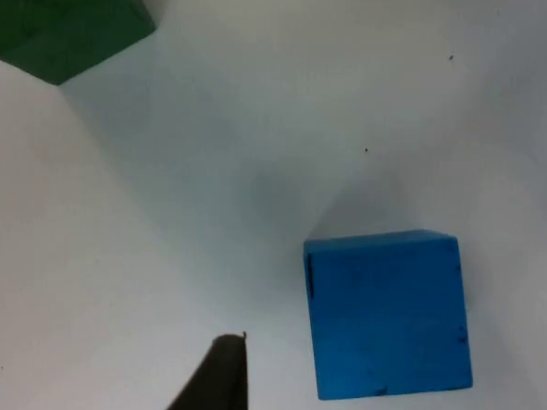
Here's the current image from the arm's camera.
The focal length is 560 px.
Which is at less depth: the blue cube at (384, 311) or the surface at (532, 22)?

the blue cube at (384, 311)

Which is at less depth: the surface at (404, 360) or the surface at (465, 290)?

the surface at (404, 360)

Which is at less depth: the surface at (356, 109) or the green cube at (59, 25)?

the green cube at (59, 25)

